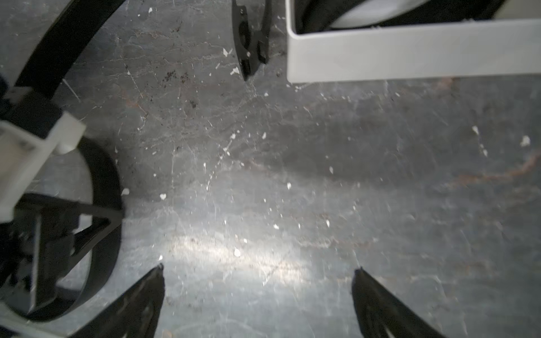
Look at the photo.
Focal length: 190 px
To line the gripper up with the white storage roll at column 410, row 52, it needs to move 132 millimeters right.
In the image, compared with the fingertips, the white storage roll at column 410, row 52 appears higher.
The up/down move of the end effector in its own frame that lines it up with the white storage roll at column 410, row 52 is 100 millimeters up.
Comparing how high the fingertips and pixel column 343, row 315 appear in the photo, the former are higher.
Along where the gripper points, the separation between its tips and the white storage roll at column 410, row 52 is 136 millimeters.
